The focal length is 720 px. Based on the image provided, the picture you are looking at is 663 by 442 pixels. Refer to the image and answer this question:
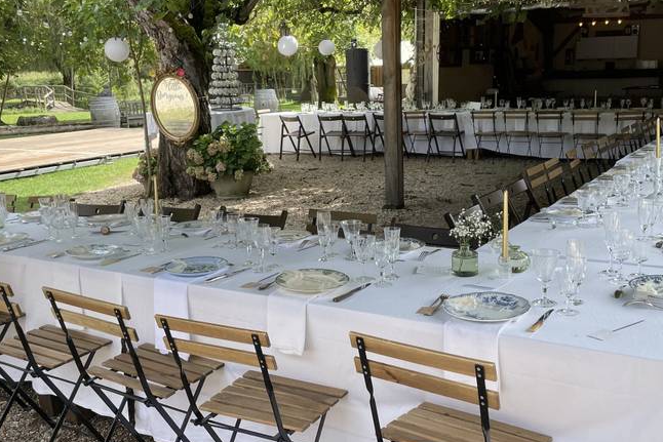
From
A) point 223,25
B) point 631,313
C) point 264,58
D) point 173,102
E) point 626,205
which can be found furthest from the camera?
point 264,58

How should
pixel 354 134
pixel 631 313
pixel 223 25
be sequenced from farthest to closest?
pixel 354 134 → pixel 223 25 → pixel 631 313

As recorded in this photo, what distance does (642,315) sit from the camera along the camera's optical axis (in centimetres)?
245

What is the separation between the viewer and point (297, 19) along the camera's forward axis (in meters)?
15.8

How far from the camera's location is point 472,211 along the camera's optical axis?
9.90ft

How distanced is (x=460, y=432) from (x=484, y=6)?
12.6 meters

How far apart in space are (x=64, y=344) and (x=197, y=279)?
785 millimetres

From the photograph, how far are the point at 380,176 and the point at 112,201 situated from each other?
4089 mm

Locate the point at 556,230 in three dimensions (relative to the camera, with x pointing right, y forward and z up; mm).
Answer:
(1203, 3903, -52)

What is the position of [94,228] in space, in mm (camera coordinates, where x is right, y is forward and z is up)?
(-1437, 4314, -44)

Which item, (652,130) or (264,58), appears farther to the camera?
(264,58)

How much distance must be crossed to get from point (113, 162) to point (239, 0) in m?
5.99

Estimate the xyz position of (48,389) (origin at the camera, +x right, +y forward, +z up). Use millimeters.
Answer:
(-1443, 3577, -858)

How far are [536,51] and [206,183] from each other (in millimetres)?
13898

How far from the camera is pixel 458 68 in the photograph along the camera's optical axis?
1775 centimetres

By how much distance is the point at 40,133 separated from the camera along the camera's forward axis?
70.0 ft

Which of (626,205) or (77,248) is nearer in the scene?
(77,248)

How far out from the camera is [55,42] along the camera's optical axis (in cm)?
2342

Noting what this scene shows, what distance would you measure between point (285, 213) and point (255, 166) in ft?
17.9

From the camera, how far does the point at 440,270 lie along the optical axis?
311cm

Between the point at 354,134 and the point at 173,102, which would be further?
the point at 354,134

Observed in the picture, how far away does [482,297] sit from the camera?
2643mm

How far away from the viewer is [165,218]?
3850 millimetres
